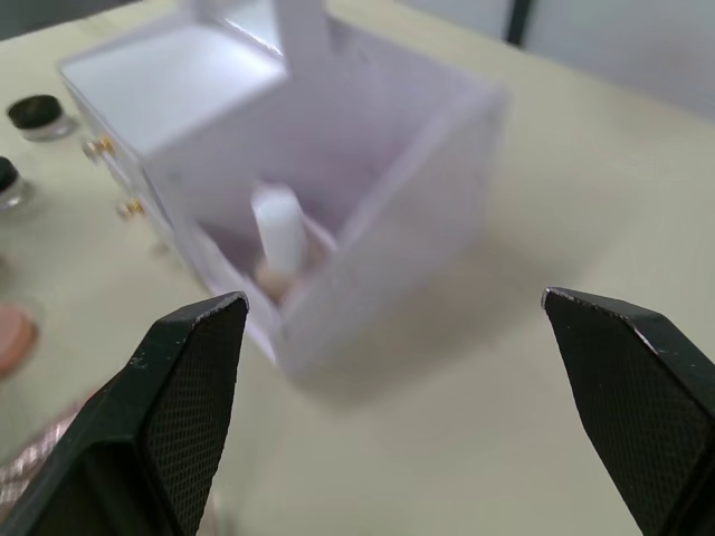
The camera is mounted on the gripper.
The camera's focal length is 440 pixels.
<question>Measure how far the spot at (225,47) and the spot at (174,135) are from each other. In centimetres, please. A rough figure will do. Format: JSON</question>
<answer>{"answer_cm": 12}</answer>
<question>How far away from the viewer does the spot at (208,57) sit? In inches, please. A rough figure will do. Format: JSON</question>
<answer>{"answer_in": 13}</answer>
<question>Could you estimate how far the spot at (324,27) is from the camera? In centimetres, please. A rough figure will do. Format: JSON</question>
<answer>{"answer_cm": 29}</answer>
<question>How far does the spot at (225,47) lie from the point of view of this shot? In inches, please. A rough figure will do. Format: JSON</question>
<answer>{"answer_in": 13}</answer>
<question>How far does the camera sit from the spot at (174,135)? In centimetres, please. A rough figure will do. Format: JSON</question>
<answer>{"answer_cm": 26}</answer>
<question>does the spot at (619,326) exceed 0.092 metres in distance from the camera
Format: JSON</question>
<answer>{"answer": false}</answer>
